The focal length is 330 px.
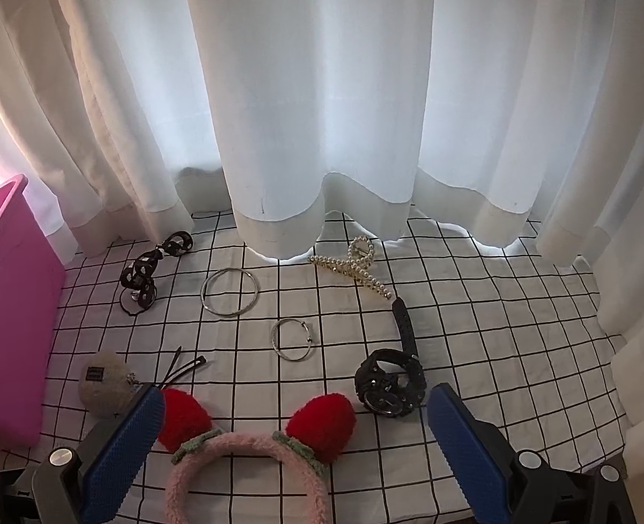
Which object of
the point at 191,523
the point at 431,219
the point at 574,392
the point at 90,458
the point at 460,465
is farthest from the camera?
the point at 431,219

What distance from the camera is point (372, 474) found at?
10.13 inches

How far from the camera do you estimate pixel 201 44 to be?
25.0cm

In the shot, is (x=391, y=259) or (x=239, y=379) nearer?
(x=239, y=379)

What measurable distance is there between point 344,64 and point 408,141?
4.50 inches

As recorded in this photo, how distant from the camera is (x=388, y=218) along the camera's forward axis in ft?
1.416

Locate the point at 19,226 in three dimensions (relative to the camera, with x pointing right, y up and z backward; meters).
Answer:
(-0.391, 0.064, -0.297)

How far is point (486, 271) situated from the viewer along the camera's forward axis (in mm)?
419

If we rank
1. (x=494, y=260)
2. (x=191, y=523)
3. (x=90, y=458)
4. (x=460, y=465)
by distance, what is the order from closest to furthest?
(x=90, y=458) → (x=460, y=465) → (x=191, y=523) → (x=494, y=260)

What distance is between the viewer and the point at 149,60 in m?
0.301

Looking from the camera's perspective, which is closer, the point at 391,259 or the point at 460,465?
the point at 460,465

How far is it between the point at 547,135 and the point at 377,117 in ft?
0.683

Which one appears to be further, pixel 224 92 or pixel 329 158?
pixel 329 158

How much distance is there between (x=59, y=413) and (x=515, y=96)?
2.151 feet

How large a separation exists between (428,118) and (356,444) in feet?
1.268

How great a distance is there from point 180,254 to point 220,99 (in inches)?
9.27

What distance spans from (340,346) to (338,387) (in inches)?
1.87

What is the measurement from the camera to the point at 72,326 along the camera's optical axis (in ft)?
1.189

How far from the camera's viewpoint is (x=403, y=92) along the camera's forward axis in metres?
0.312

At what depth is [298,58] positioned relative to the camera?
276 mm

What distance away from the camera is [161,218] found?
0.411 meters

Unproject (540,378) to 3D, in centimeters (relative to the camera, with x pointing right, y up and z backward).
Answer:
(26.3, -12.6, -31.2)

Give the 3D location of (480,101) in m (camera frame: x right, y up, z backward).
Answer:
(0.188, 0.195, -0.329)
